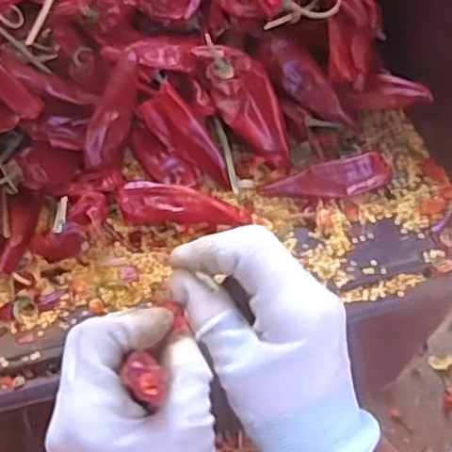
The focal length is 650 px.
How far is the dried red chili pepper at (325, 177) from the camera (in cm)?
44.8
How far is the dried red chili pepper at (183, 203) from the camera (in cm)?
43.5
